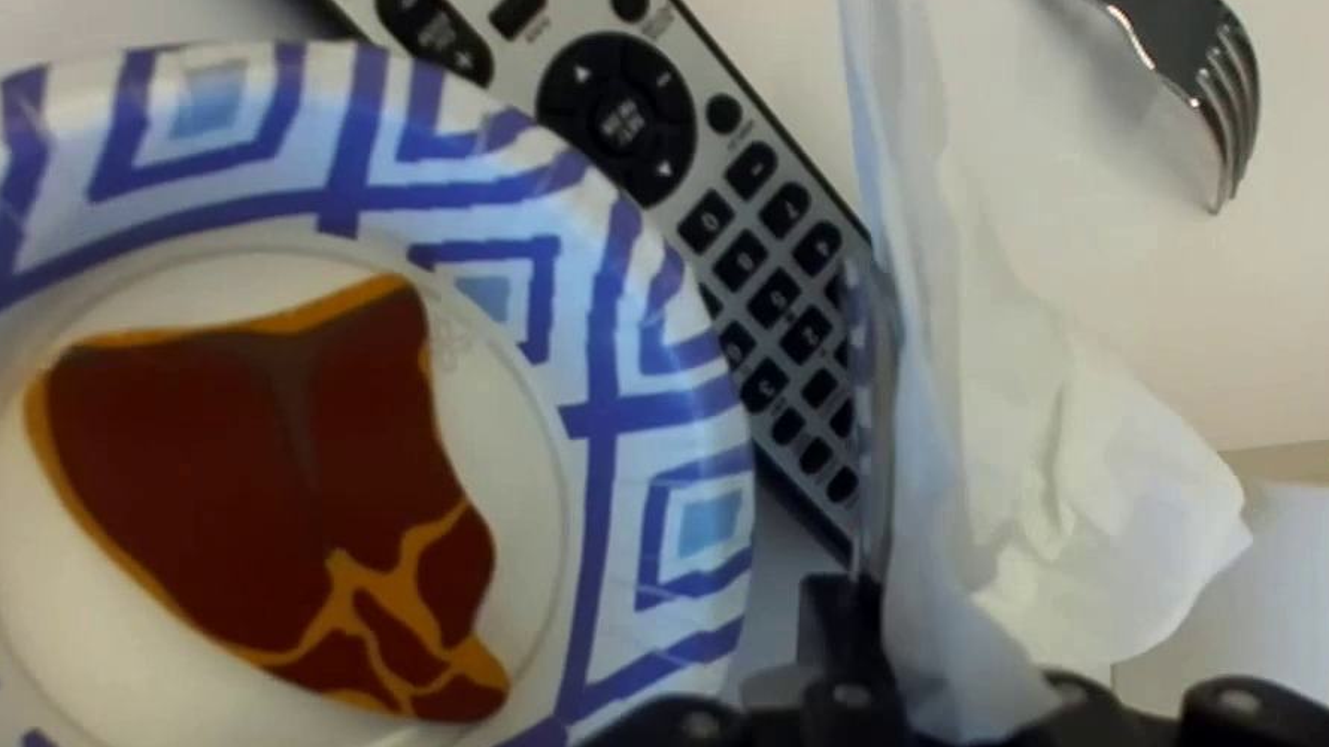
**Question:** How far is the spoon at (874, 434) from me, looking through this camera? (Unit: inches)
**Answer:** The distance between the lens and the spoon at (874, 434) is 6.1 in.

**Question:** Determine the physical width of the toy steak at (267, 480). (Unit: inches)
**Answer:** From the image, the width of the toy steak at (267, 480) is estimated at 2.4 in.

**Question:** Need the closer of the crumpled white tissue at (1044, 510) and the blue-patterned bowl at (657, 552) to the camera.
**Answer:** Of the crumpled white tissue at (1044, 510) and the blue-patterned bowl at (657, 552), the one in front from the camera's view is the crumpled white tissue.

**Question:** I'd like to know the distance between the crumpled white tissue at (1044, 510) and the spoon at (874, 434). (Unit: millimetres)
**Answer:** Going straight from the crumpled white tissue at (1044, 510) to the spoon at (874, 434) covers 26 mm.

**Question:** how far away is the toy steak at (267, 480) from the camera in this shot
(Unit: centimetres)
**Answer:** From where the picture was taken, the toy steak at (267, 480) is about 19.3 cm away.

